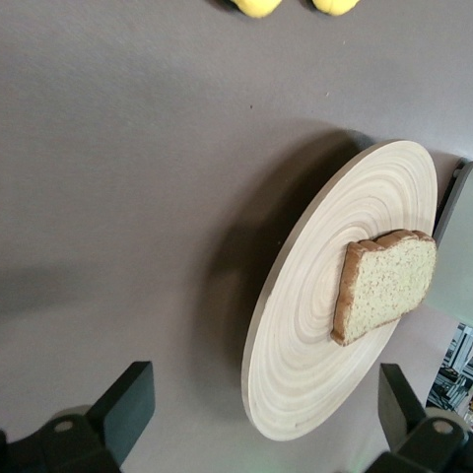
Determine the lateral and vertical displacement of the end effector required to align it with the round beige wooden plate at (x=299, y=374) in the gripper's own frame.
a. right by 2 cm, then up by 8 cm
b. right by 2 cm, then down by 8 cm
b.
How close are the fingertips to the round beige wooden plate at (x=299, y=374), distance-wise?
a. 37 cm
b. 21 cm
b.
